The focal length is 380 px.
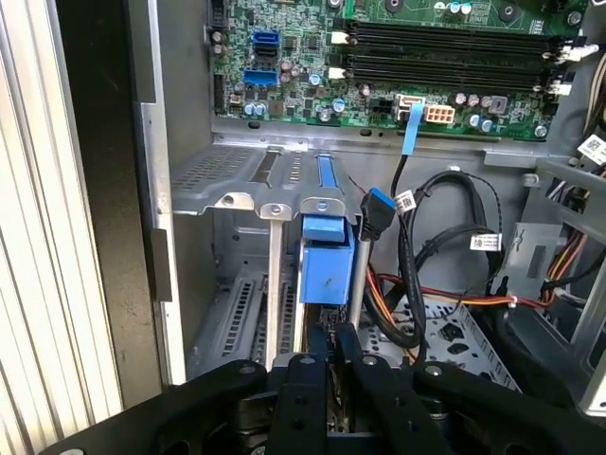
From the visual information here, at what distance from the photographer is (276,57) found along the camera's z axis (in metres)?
0.255

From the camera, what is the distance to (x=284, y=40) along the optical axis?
254mm

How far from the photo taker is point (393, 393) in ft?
0.299

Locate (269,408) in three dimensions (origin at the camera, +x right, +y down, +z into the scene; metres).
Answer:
(-0.009, 0.048, 0.102)

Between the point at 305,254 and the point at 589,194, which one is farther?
the point at 589,194

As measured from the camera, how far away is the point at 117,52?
11.2 cm

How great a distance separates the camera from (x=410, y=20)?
24.7cm

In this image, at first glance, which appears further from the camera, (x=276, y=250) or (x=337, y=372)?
(x=276, y=250)

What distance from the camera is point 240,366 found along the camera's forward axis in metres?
0.109

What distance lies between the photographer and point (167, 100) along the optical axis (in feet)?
0.418

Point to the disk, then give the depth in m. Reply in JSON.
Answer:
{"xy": [328, 261], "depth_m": 0.157}

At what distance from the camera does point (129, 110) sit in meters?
0.119

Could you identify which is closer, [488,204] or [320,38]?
[320,38]

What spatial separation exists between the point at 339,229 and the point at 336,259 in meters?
0.015

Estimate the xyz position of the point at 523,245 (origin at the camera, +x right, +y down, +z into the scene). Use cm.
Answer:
(15.6, 0.9, 26.3)

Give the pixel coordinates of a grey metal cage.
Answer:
(237, 180)

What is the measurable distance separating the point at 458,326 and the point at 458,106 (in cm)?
17.8

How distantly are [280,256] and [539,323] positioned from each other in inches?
8.63

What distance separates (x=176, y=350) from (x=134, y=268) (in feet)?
0.150
